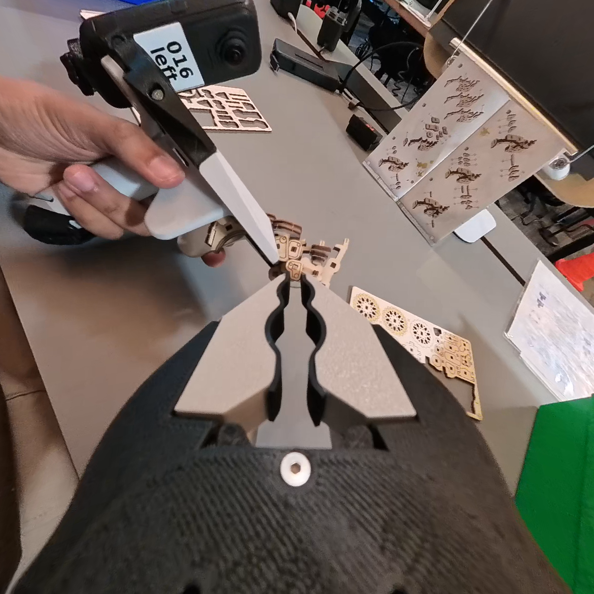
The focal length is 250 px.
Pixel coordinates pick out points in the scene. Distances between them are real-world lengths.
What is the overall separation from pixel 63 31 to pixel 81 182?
1.050 feet

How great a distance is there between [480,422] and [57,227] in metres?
0.391

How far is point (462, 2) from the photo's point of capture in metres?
0.323

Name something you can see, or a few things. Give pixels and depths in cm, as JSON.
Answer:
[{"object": "model", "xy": [316, 254], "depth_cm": 15.5}, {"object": "grey table", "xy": [289, 176], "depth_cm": 32.1}, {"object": "mostly emptied sheet", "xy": [231, 112], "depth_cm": 33.2}, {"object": "instruction sheet", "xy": [459, 161], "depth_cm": 33.7}]

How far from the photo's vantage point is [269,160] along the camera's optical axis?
0.322m

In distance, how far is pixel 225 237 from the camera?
0.162 meters

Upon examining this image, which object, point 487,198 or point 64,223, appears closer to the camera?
point 64,223

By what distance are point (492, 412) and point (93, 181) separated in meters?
0.397

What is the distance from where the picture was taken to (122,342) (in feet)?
0.560

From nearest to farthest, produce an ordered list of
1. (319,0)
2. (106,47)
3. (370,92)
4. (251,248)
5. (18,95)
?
(18,95) → (106,47) → (251,248) → (370,92) → (319,0)

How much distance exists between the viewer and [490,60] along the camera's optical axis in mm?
315

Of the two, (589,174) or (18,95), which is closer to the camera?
(18,95)

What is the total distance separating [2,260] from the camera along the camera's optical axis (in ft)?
0.544

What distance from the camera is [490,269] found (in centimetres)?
40.7

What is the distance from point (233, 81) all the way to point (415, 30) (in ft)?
6.133

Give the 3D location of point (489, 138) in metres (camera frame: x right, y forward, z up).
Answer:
(0.243, 0.315, 0.200)

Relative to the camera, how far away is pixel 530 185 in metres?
1.734

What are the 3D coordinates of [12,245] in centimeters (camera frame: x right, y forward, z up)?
(-19.6, 17.2, 3.5)
